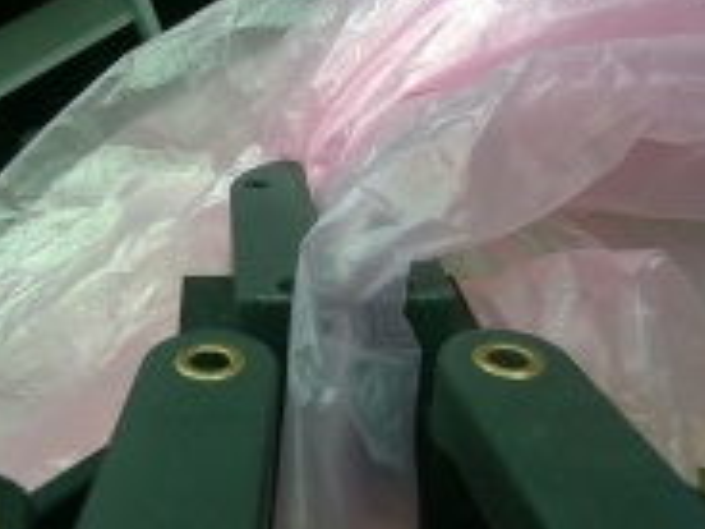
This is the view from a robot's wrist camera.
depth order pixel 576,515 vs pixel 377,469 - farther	pixel 377,469
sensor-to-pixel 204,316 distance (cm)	9
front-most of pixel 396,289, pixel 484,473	pixel 484,473
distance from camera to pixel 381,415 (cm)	9
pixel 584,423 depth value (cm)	7
